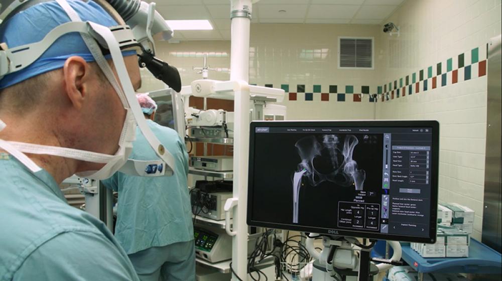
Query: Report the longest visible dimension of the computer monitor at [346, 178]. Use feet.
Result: Around 1.9 ft.
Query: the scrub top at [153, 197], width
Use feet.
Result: Around 2.0 ft.
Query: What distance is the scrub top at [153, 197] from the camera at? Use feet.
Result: Around 7.0 ft.
